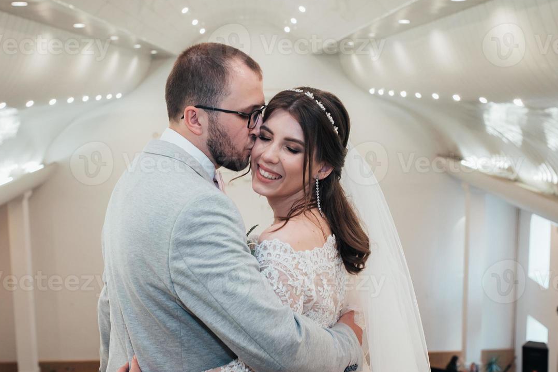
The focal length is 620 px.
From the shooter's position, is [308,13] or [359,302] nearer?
[359,302]

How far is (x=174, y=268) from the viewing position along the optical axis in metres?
1.63

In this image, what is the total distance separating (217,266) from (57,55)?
6.25 m

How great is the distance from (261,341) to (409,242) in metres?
12.5

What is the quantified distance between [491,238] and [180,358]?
12.2m

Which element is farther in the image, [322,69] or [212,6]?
[322,69]

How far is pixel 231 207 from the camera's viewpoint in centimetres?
170

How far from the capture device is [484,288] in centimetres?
1289

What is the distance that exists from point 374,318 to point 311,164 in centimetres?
74

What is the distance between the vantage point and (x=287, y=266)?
1.98 metres

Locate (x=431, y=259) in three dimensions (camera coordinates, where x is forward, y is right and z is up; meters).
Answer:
(13.69, 3.35, -1.61)

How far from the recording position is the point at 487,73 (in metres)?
6.45

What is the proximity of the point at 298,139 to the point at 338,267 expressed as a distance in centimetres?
48

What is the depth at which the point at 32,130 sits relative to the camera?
978 centimetres

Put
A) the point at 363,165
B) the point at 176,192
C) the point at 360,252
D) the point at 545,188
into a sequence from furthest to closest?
the point at 545,188 > the point at 363,165 > the point at 360,252 > the point at 176,192

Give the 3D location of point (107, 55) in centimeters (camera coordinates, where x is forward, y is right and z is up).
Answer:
(881, -246, 188)

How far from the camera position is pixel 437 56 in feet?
23.6

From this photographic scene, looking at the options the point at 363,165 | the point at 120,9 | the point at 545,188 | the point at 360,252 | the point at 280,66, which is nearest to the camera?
the point at 360,252

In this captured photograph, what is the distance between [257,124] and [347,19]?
5.96m

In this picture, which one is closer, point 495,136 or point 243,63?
point 243,63

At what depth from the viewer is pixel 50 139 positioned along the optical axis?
11502mm

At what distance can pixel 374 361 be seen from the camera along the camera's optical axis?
251 centimetres

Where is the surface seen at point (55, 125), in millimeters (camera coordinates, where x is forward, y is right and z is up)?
(10580, -3862, 1041)
